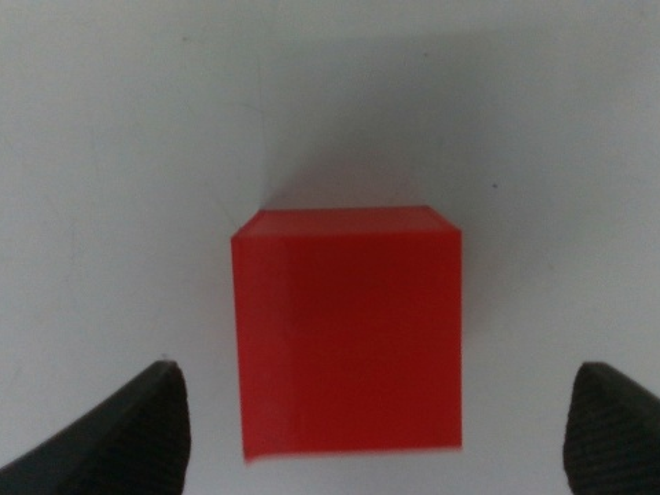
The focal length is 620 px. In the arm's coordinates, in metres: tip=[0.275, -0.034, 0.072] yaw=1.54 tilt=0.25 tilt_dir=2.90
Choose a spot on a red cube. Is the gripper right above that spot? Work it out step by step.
Red cube: at (349, 330)
Spot straight below the gripper: (366, 393)
Offset right in the image ~ -0.003 m
Offset up in the image ~ 0.014 m
Image right, in the arm's axes = (cos(yaw), sin(yaw)) = (cos(1.54), sin(1.54)) = (0.031, 1.000)
Image up, in the arm's axes = (-sin(yaw), cos(yaw)) = (-1.000, 0.031)
Move = offset right * image right + offset up * image up = -0.003 * (0.031, 1.000) + 0.014 * (-1.000, 0.031) = (-0.014, -0.003) m
Goal = tip + move = (0.275, -0.034) + (-0.014, -0.003) = (0.261, -0.037) m
Distance to move = sqrt((-0.014)**2 + (-0.003)**2) = 0.014 m
Lined up (within 0.02 m)? 0.014 < 0.02, so yes
